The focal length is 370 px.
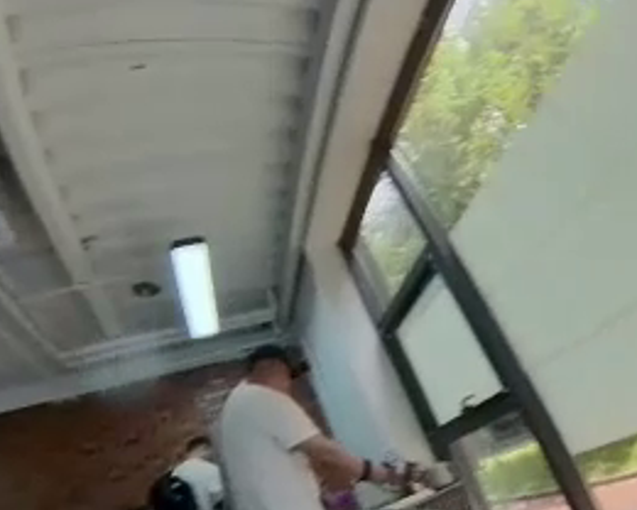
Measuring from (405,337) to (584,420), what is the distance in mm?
1238

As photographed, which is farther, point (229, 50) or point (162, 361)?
point (162, 361)

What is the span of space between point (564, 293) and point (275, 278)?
2.641 meters

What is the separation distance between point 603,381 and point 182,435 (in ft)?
10.714

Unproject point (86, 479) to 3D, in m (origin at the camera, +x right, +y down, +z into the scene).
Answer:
(-2.105, 1.802, 2.677)

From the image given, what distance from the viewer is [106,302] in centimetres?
290.1

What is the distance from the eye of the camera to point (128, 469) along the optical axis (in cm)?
279.0

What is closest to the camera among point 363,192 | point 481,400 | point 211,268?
point 481,400

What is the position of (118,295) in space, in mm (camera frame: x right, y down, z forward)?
(-1643, 279, 2958)

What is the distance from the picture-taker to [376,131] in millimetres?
2131

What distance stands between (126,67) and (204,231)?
1.272 m

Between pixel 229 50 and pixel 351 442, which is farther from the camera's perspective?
pixel 351 442

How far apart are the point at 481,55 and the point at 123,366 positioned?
3.657 m

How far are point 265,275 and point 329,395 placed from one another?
1.230 m

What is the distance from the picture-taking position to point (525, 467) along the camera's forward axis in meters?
1.316

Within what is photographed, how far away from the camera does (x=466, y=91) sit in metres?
1.522

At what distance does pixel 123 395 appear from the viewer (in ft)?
10.451

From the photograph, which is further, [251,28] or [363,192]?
[363,192]

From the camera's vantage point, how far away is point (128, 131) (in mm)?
1969

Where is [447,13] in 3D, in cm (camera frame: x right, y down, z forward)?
(53.2, -113.1, 154.3)

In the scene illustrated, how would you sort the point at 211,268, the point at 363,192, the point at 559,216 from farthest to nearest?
the point at 211,268
the point at 363,192
the point at 559,216

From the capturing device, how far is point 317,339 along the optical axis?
2.938 metres

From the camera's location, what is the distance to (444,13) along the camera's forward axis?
1544 millimetres
